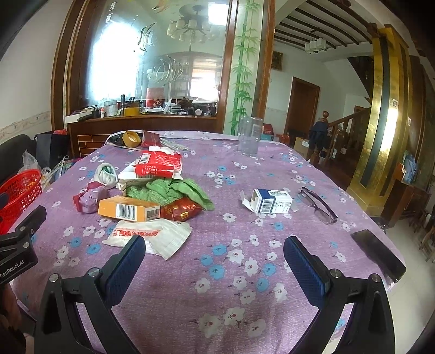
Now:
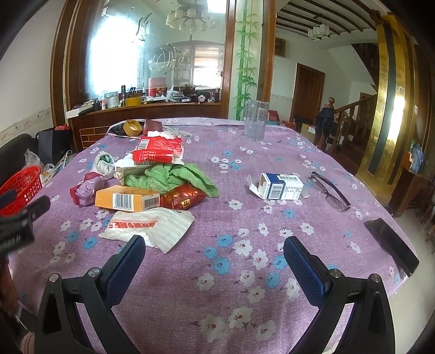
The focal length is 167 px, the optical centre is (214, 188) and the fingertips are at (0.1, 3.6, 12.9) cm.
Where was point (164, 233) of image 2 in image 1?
[166, 242]
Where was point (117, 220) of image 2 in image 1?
[121, 229]
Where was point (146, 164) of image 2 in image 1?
[147, 178]
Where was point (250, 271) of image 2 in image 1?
[242, 277]
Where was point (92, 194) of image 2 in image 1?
[95, 203]
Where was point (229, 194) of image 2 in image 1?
[223, 207]
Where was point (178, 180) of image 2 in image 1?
[177, 194]
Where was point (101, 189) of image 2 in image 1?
[104, 199]
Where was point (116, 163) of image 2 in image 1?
[119, 175]
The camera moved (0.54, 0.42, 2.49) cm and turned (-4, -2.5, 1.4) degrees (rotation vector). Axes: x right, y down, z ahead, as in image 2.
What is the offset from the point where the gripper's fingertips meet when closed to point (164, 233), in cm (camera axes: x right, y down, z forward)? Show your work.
In image 1: (166, 242)
Lens distortion: too large to triangulate
Depth ≈ 17.6 cm
Right of the camera ≈ -5.5 cm
Down from the camera ≈ 5.1 cm
Offset = (right, down, depth) - fingertips = (-5.5, 5.1, 17.6) - (0.1, 3.6, 12.9) = (-5.6, 1.5, 4.7) cm
Between the fingers? no
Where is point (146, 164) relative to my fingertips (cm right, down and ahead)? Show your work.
In image 1: (147, 178)
Lens distortion: small
Corrected for the turn = (147, 178) rotated by (4, 2.5, -1.4) degrees = (155, 168)
Disparity in x = 155 - 146 = 9 px, too small to triangulate
Depth ≈ 25.4 cm
Right of the camera ≈ -11.0 cm
Down from the camera ≈ -3.8 cm
Offset = (right, down, depth) - fingertips = (-11.0, -3.8, 25.4) - (0.1, 3.6, 12.9) = (-11.1, -7.4, 12.5) cm
Between the fingers? no
